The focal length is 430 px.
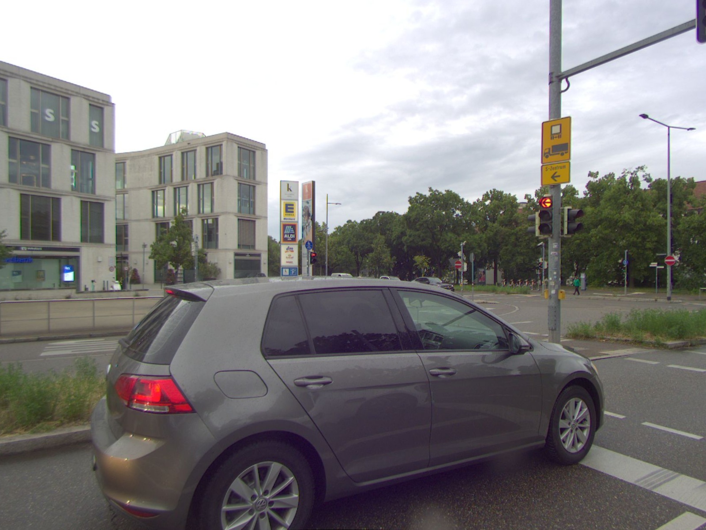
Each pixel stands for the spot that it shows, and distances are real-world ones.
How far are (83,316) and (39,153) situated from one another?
1005 inches

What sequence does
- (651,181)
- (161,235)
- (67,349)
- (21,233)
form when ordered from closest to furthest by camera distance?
(67,349) < (161,235) < (21,233) < (651,181)

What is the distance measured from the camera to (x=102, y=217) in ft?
122

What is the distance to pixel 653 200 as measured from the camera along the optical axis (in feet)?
179

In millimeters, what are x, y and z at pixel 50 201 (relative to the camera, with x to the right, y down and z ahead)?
(-24063, -4830, 33977)

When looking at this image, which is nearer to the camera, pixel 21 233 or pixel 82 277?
pixel 21 233

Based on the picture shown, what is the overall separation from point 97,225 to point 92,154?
576 cm

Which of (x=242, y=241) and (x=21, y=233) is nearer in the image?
(x=21, y=233)

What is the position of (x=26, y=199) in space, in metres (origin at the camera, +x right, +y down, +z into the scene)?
(-24.97, -4.82, 32.63)

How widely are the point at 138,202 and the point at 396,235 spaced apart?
1423 inches

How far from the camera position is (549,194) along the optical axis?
186 ft

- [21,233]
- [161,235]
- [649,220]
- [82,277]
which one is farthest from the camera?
[649,220]

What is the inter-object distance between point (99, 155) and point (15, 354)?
1319 inches

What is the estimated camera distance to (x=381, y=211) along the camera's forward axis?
71904mm

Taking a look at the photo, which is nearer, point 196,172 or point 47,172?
point 47,172

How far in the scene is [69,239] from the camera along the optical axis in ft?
114

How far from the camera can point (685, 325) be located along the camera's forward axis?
10654 mm

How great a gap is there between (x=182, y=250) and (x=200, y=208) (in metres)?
30.6

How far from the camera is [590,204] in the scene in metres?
50.8

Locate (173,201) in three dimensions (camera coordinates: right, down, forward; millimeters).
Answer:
(-21968, -7493, 52570)

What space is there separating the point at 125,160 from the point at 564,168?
58.6 meters

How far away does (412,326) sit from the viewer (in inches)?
150

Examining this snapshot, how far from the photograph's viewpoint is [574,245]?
53756 mm
